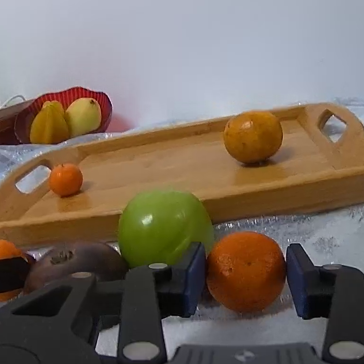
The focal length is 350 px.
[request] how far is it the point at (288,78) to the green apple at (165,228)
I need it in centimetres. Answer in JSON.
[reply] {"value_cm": 65.7}
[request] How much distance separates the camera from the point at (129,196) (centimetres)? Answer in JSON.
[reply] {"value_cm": 32.0}
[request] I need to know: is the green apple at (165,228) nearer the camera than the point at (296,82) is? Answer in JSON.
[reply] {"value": true}
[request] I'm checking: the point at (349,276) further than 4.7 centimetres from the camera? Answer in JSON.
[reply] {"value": true}
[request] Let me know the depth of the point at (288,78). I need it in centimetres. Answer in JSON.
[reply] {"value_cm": 74.3}
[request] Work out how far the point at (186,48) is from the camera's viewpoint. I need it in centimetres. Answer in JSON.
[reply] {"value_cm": 76.3}
